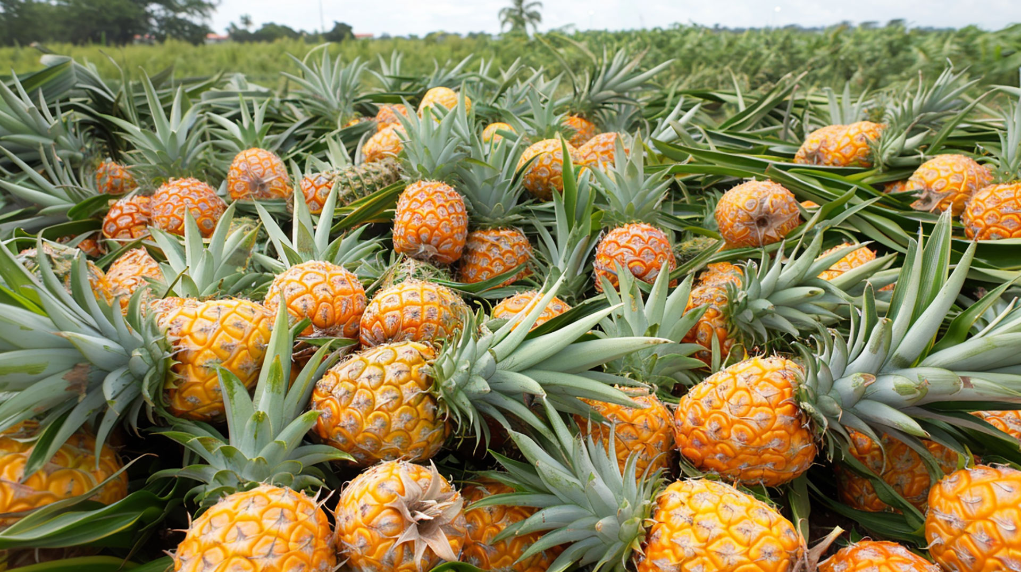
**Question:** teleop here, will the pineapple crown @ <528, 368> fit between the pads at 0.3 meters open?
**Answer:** Yep.

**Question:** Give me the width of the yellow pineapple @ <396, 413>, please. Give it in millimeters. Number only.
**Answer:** 128

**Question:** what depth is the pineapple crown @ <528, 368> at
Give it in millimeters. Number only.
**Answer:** 762

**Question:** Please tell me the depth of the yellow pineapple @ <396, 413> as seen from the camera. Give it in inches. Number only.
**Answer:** 29.2

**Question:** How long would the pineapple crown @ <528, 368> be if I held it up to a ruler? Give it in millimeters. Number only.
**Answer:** 258

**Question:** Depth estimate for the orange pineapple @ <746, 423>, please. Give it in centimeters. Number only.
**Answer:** 76.3

